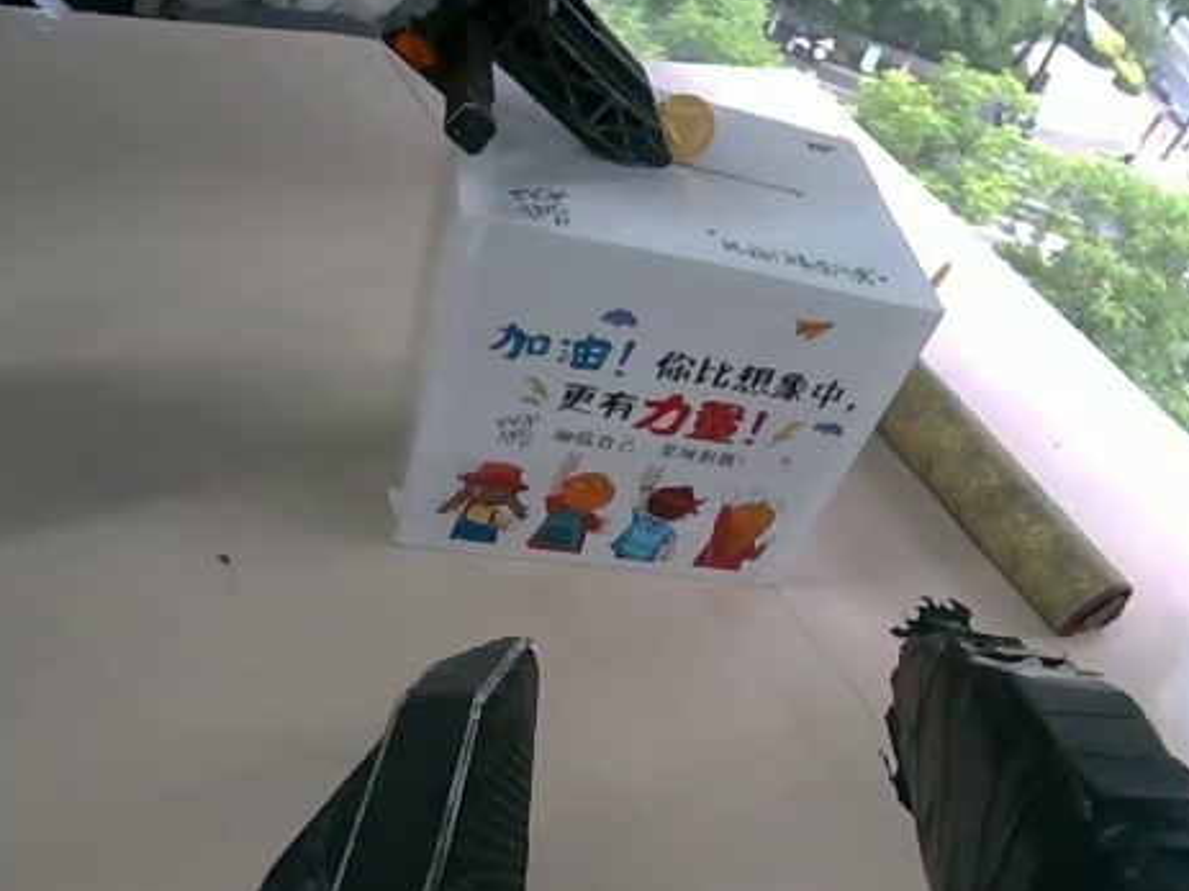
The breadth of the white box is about 0.173 metres.
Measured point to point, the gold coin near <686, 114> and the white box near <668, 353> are 0.094 metres apart.
